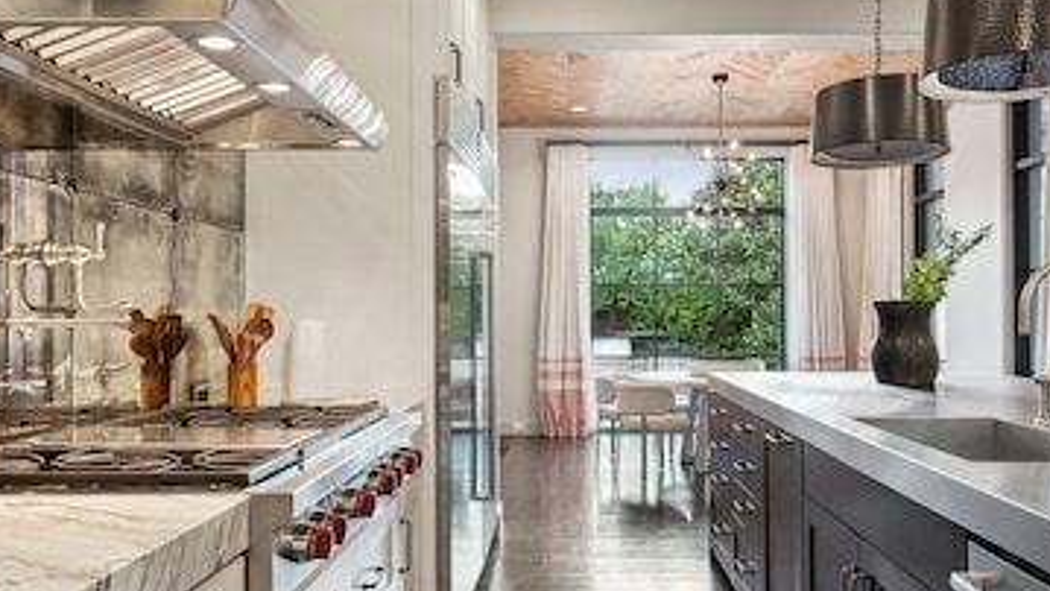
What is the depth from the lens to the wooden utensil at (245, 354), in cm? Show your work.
Edges: (214, 313), (235, 408)
Real size parallel to the image plane ~ 28.4 cm
Apparent size = sqrt((235 - 214)**2 + (408 - 313)**2) = 97 px
Focal length ~ 930 px
Distance = focal length * real size / apparent size = 930 * 28.4 / 97 = 272.3 cm
